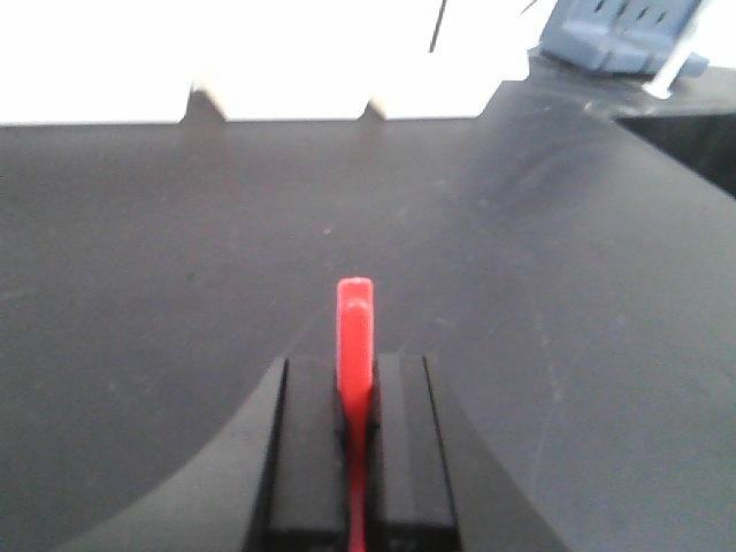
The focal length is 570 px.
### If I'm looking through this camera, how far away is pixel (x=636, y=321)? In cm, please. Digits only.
37.9

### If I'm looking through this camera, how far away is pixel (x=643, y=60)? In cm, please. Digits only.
91.0

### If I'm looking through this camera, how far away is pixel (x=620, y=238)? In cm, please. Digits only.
47.0

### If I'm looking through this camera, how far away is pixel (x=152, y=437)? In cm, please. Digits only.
21.6

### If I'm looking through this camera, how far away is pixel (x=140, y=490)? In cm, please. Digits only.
20.4

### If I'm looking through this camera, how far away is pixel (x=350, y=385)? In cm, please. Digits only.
10.3

